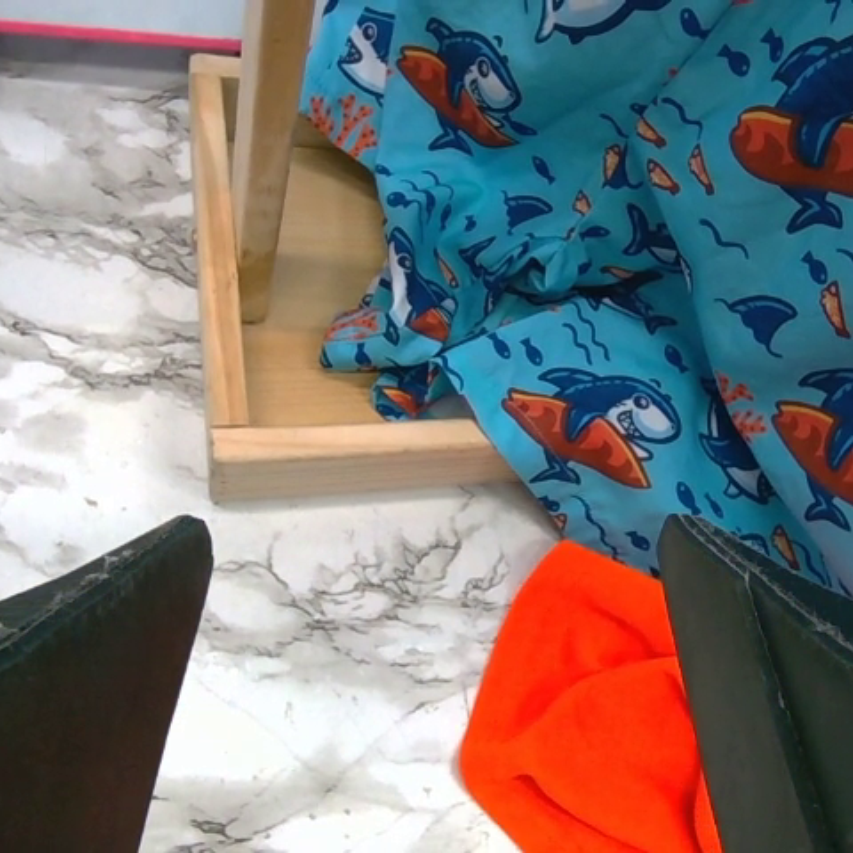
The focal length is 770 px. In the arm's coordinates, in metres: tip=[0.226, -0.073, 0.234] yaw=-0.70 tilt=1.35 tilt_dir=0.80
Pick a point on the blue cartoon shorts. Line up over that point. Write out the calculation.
Blue cartoon shorts: pixel (800, 283)
Where the gripper would land: (303, 699)
Error right in the picture ≈ 0.160 m
Error up in the picture ≈ 0.137 m
Picture right, in the arm's axes = (cos(yaw), sin(yaw)) = (cos(-0.70), sin(-0.70)) = (0.765, -0.644)
Picture up, in the arm's axes = (-sin(yaw), cos(yaw)) = (0.644, 0.765)
Move = error right × picture right + error up × picture up = 0.160 × (0.765, -0.644) + 0.137 × (0.644, 0.765) = (0.211, 0.002) m
New position = tip + move = (0.226, -0.073) + (0.211, 0.002) = (0.437, -0.071) m
Length of the move = √(0.211² + 0.002²) = 0.211 m
Already lined up (within 0.02 m)? 0.211 ≥ 0.02, so no
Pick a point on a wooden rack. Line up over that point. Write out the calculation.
Wooden rack: pixel (283, 196)
Where the gripper would land: (303, 699)
Error right in the picture ≈ -0.038 m
Error up in the picture ≈ 0.186 m
Picture right, in the arm's axes = (cos(yaw), sin(yaw)) = (cos(-0.70), sin(-0.70)) = (0.765, -0.644)
Picture up, in the arm's axes = (-sin(yaw), cos(yaw)) = (0.644, 0.765)
Move = error right × picture right + error up × picture up = -0.038 × (0.765, -0.644) + 0.186 × (0.644, 0.765) = (0.091, 0.167) m
New position = tip + move = (0.226, -0.073) + (0.091, 0.167) = (0.317, 0.094) m
Length of the move = √(0.091² + 0.167²) = 0.190 m
Already lined up (within 0.02 m)? 0.190 ≥ 0.02, so no
